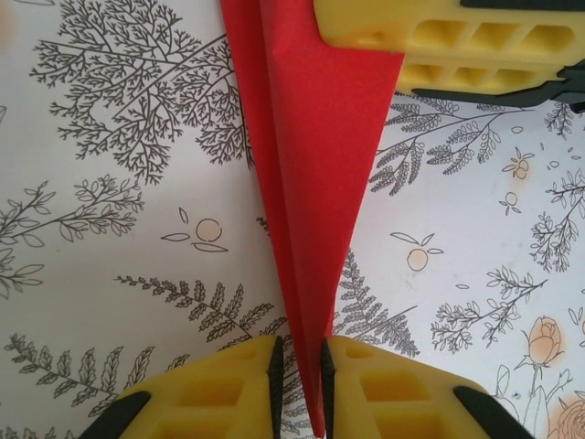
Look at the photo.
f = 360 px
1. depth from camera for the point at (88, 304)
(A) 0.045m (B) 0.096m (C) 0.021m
(B)
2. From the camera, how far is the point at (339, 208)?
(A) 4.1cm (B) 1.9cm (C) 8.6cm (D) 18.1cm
(C)
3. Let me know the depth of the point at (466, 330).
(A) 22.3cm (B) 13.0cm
(B)
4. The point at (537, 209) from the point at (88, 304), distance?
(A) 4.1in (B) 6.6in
(B)
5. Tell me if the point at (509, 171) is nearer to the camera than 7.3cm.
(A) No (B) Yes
(A)
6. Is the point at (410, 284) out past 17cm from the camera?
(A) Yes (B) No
(B)
